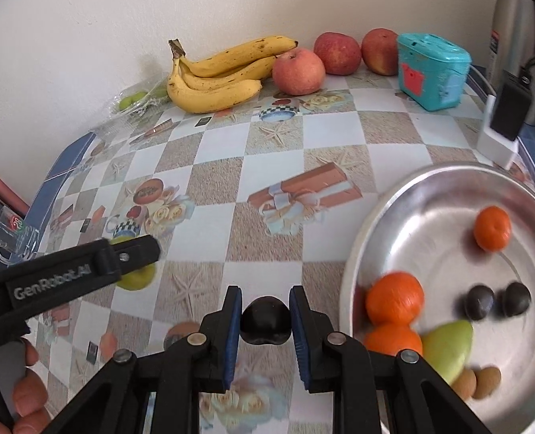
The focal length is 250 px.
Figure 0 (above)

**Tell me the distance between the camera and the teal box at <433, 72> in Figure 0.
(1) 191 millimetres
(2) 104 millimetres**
1

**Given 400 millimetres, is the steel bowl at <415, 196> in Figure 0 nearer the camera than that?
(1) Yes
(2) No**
1

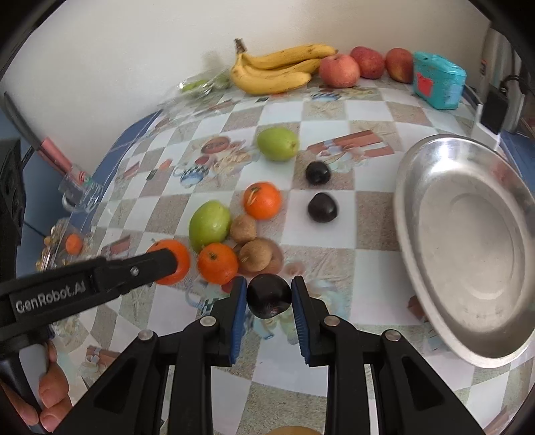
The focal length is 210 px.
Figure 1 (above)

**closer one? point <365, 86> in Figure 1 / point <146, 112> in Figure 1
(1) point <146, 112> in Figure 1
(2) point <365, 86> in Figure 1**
2

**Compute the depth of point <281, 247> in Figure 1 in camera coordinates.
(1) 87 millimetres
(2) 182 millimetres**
2

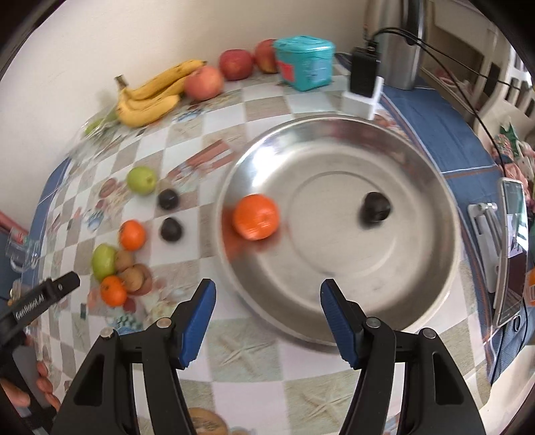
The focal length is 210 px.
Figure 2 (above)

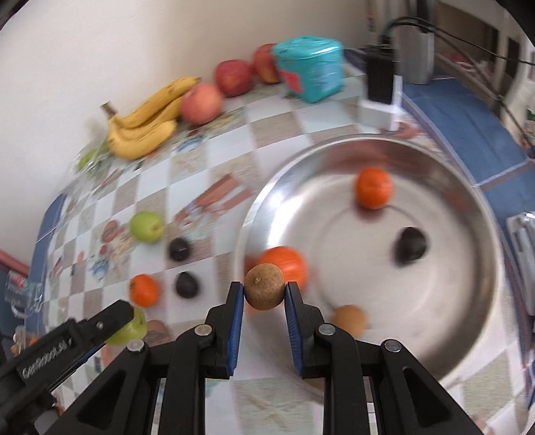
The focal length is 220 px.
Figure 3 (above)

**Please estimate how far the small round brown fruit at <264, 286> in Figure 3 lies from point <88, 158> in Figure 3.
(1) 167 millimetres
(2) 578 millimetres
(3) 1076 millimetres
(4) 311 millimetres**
2

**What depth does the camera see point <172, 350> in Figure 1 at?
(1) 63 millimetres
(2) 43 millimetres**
1

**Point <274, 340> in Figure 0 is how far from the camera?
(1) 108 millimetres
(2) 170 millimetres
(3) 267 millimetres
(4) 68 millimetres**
1

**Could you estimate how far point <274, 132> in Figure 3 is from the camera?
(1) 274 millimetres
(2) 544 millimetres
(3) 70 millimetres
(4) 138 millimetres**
1

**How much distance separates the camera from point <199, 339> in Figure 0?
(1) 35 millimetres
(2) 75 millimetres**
2

